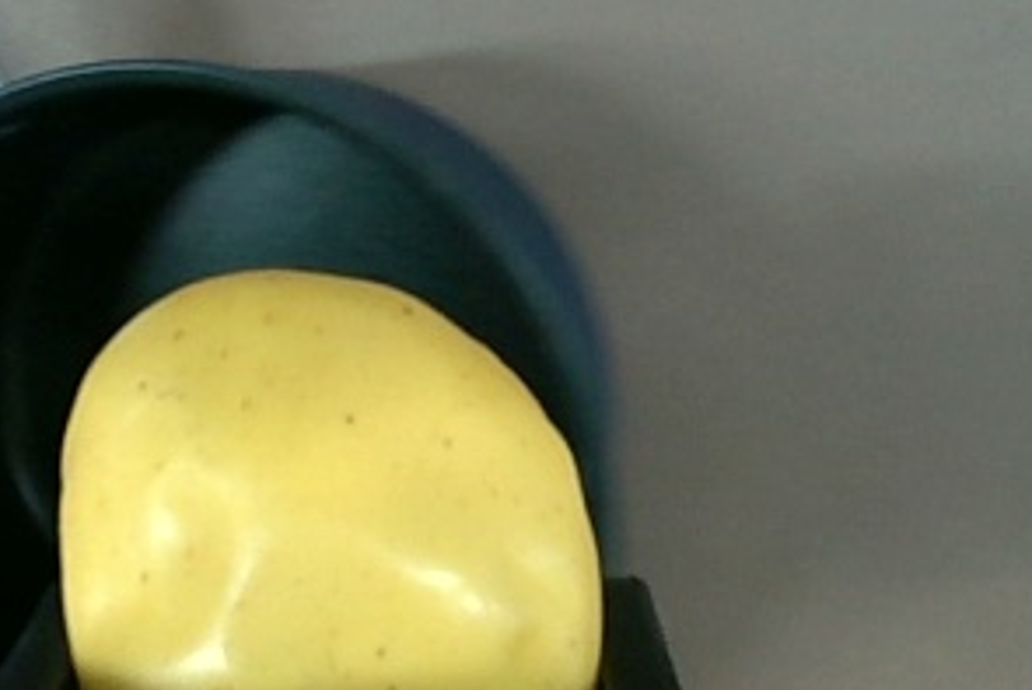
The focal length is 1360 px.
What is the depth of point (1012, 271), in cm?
29.7
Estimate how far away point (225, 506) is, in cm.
13.0
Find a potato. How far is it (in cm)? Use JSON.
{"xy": [334, 572], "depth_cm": 12.9}
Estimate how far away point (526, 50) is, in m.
0.313
